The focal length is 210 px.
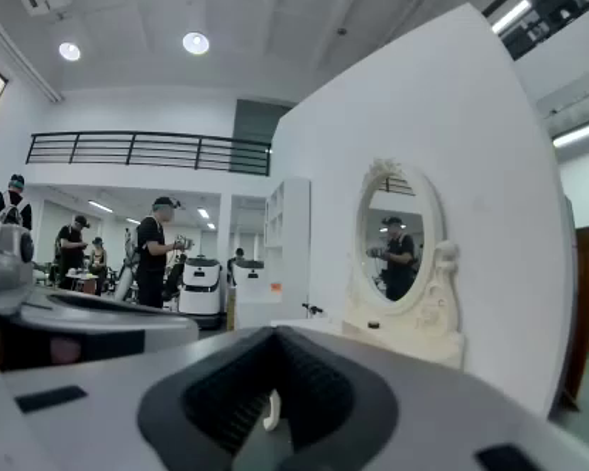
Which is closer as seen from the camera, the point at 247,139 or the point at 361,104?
the point at 361,104

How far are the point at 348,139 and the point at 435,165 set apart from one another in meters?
0.759

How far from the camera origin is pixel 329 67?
418.6 cm

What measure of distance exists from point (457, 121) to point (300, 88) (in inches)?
194.60

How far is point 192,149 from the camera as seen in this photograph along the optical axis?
154.01 inches

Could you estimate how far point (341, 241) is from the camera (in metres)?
1.379

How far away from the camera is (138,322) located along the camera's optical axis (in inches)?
3.44

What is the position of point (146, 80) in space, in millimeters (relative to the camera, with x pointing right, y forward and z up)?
(-3362, 3536, 3538)

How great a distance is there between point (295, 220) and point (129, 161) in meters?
3.969

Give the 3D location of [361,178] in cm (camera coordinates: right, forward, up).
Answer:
(38.8, 118.7, 32.7)

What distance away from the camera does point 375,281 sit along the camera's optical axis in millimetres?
1032

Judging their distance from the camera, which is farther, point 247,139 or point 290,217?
point 247,139

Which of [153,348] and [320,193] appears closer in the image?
[153,348]

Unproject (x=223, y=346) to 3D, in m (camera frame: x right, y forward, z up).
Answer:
(-0.029, 0.081, -0.047)

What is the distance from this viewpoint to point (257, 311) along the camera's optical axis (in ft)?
5.766

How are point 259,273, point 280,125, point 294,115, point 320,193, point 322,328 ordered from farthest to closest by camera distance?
point 280,125, point 259,273, point 294,115, point 320,193, point 322,328

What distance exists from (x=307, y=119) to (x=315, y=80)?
11.039ft

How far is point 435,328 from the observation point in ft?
2.059

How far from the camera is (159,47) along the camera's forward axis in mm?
3153

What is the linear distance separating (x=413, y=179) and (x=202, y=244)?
16.492 ft

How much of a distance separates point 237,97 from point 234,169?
188.9cm

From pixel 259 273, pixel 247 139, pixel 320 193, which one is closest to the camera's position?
pixel 320 193

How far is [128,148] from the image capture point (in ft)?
11.422
